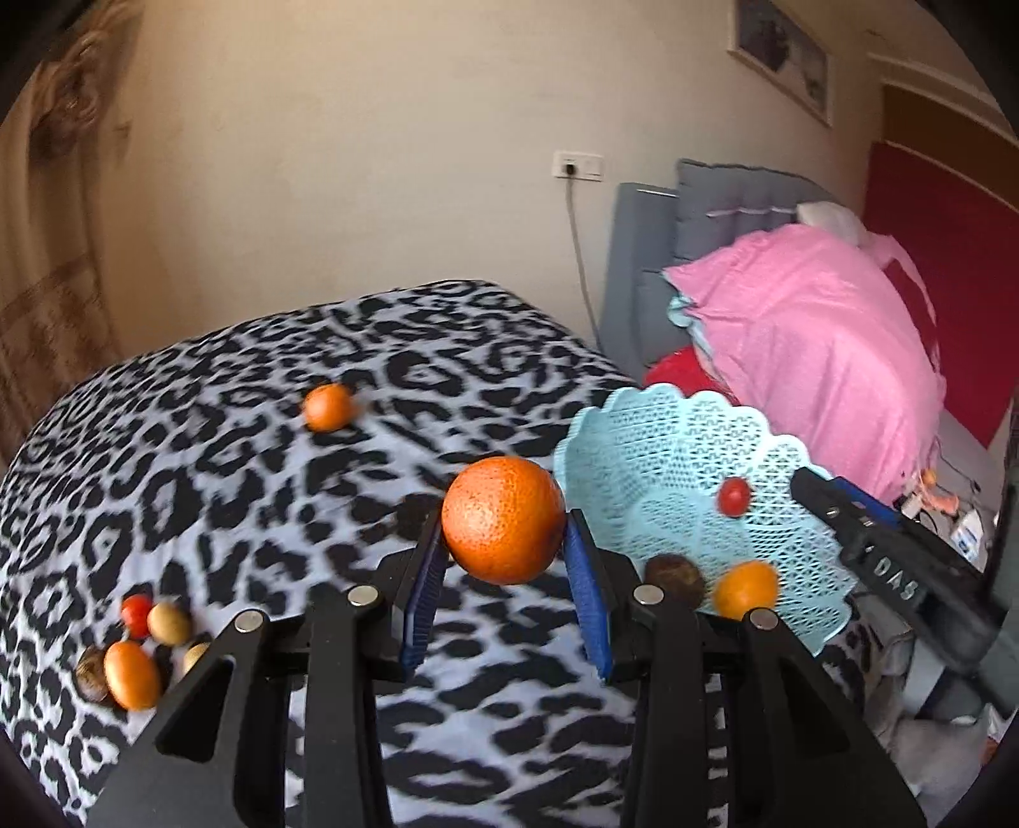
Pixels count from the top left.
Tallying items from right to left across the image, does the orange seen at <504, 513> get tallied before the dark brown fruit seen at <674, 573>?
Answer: no
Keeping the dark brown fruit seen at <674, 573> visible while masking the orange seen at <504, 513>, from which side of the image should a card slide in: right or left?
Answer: left
